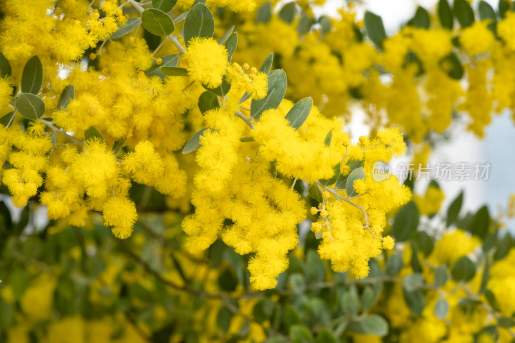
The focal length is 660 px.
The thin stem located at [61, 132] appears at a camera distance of 9.4 in.
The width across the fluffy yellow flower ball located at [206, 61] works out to 0.6 in.
